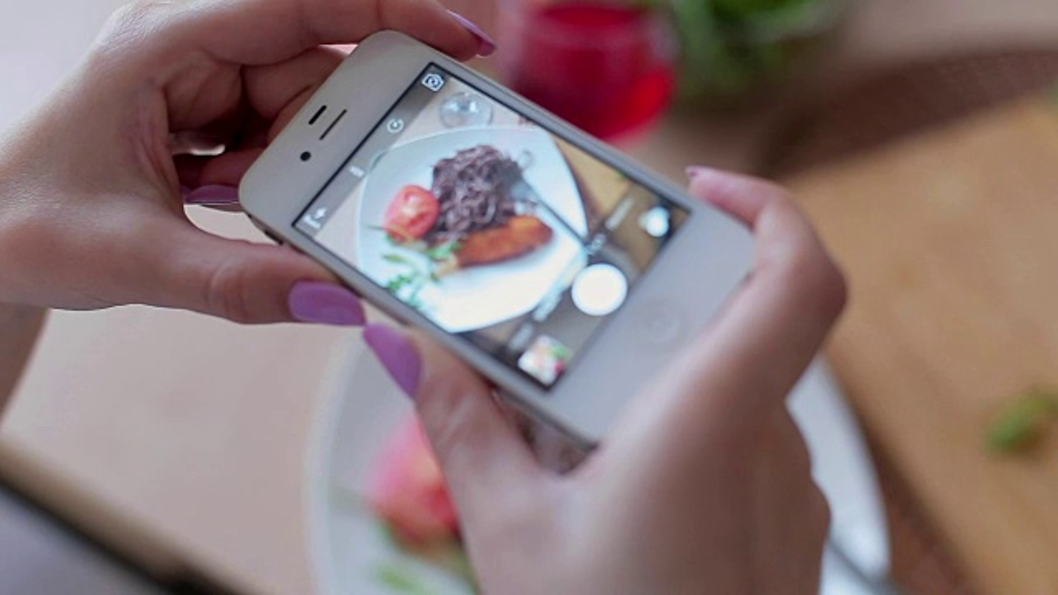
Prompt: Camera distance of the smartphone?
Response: About 46.0 cm

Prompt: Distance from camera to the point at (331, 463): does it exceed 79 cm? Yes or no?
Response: No

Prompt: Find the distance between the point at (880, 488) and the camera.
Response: About 60.5 cm

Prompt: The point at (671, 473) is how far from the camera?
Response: About 40.3 cm

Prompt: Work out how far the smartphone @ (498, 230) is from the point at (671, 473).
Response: About 8.8 cm

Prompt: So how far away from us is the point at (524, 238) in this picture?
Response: About 46.0 cm

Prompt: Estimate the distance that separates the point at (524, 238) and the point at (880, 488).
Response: About 20.1 cm

